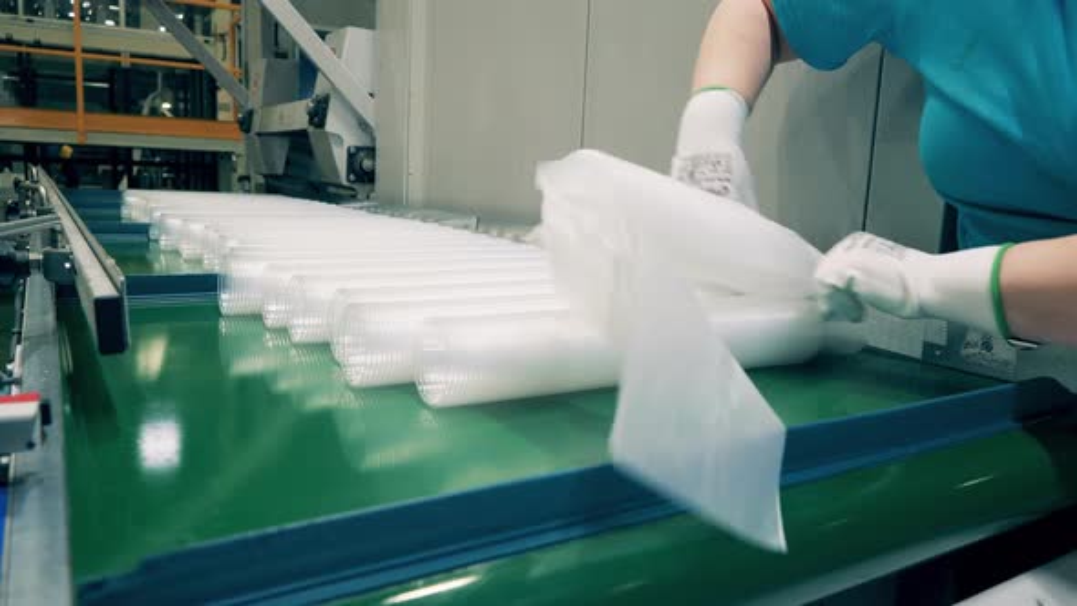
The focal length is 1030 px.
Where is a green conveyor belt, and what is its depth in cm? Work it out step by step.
Position in the image: (382, 446)
Edge pixels: (68, 431), (1054, 490)
Span in the image = sqrt((1054 - 68)**2 + (490 - 431)**2) = 988 px
Real span ~ 92.3 cm
Distance from the camera = focal length * real span / span in the image = 1030 * 92.3 / 988 = 96.2 cm
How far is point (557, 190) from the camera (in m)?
1.13
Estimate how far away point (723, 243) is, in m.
1.21
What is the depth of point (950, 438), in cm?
113.1
